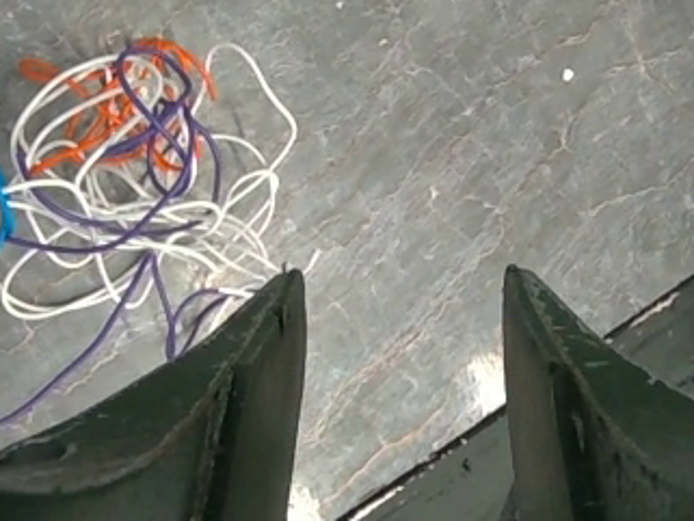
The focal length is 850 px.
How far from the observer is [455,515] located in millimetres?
436

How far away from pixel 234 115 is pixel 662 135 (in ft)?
0.85

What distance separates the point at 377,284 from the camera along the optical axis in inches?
15.02

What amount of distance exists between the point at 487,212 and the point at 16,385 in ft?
0.71

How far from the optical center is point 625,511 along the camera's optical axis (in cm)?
6.2

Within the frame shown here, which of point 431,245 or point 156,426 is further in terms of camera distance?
point 431,245

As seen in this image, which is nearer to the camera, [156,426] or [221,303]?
[156,426]

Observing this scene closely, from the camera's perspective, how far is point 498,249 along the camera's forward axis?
0.41m

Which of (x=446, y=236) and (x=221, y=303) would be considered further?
(x=446, y=236)

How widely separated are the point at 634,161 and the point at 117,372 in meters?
0.29

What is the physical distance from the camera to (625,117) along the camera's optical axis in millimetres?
443

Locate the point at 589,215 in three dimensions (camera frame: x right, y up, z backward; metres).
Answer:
(0.129, 0.024, -0.443)

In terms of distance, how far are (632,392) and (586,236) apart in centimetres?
37.1

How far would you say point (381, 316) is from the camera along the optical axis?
0.39 m

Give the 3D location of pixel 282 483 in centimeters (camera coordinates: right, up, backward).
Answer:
(-0.9, -3.0, -12.0)

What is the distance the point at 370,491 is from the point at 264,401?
1.038ft

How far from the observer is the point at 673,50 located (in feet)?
1.49

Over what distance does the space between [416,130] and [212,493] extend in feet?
1.01

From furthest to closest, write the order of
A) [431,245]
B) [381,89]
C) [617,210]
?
[617,210] → [431,245] → [381,89]

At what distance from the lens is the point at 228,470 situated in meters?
0.08

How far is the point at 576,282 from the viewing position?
449 mm

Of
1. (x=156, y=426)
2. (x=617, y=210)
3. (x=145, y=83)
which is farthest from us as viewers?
(x=617, y=210)

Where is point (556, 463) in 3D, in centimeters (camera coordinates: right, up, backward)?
(2.2, -2.1, -8.8)
